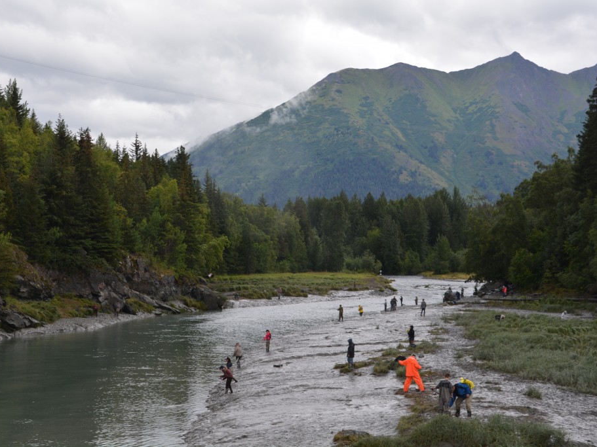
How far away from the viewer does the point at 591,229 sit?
60.3m

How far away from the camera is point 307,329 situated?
197 feet

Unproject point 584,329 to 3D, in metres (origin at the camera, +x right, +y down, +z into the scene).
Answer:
(22.79, 8.47, 42.97)

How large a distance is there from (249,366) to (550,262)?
56.4 metres

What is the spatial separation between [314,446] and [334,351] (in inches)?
930

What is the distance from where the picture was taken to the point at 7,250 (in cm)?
5667

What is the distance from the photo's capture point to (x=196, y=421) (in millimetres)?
25364

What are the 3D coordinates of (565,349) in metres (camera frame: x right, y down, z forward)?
(17.64, 8.35, 35.54)

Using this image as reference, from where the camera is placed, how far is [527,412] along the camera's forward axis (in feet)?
73.8

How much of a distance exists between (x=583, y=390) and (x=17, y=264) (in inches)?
2259

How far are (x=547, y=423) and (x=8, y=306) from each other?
171 ft

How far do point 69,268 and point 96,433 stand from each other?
52.0m

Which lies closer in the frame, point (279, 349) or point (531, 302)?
point (279, 349)

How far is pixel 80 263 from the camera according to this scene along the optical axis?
70.5 meters

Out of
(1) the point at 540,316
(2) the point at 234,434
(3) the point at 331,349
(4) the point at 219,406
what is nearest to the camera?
(2) the point at 234,434

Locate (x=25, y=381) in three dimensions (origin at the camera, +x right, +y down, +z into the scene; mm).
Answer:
(-16816, 9783, 33032)

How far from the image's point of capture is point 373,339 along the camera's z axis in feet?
163

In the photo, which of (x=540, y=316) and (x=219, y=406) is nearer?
(x=219, y=406)

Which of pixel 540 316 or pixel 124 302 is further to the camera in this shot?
pixel 124 302

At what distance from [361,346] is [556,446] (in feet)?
91.6

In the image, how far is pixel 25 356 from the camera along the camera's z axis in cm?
4154

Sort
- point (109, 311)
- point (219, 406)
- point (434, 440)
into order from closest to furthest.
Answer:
point (434, 440), point (219, 406), point (109, 311)

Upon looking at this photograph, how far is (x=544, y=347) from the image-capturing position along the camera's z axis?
37313 millimetres
